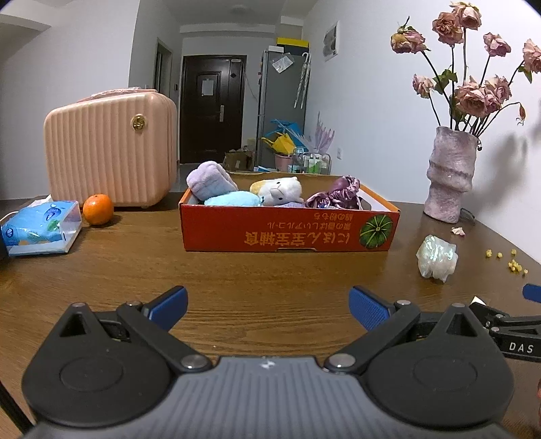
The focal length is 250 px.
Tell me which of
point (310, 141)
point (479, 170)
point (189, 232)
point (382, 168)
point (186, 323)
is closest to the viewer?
point (186, 323)

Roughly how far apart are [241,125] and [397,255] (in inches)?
180.00

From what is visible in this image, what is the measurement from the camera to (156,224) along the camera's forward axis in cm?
42.1

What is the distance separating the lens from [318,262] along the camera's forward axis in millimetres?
347

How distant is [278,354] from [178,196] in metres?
0.465

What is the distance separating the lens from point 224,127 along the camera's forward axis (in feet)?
14.537

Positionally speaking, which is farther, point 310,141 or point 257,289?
point 310,141

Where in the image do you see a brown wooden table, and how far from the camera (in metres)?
(135,270), 0.292 metres

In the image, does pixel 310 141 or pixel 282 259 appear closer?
pixel 282 259

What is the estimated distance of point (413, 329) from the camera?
0.082 m

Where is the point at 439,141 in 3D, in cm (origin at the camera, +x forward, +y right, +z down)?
(50.7, 43.0, -21.3)

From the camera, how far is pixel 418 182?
958mm

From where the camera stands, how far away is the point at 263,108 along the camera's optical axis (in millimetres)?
2749

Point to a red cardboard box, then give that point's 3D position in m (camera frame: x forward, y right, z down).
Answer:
(287, 230), at (0.348, 0.025, 0.006)

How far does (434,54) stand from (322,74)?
5.475 ft

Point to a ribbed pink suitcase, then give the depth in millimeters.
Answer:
(112, 148), 405 millimeters

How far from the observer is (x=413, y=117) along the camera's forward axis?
94.2 centimetres

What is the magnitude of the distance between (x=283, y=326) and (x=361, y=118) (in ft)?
5.157

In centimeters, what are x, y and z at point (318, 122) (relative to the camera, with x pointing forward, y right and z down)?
(236.0, 48.7, -104.0)

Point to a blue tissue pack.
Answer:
(40, 231)

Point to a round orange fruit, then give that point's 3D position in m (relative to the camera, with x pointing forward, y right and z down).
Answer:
(97, 209), at (0.377, -0.308, -0.029)

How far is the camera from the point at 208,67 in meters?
3.887
